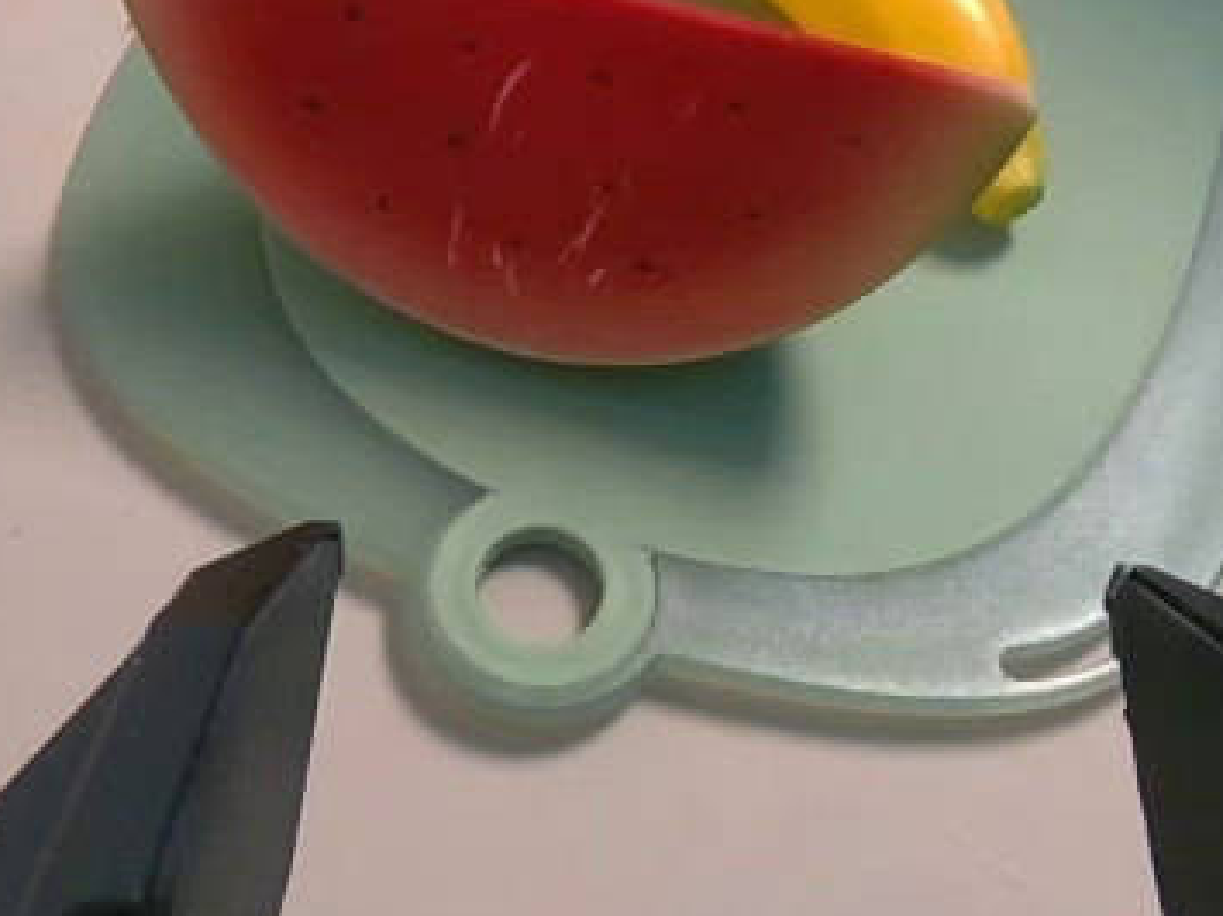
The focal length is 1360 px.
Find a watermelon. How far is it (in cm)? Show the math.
Position in the image: (570, 170)
Opposite edges: (157, 64), (911, 256)
Size in pixels = √((911 - 157)² + (256 - 64)²) = 778 px
True size ≈ 10.4 cm
Distance = focal length · true size / size in pixels = 1360 · 10.4 / 778 = 18.2 cm
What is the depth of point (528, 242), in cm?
18.6
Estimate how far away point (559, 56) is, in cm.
16.9
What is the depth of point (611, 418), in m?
0.201
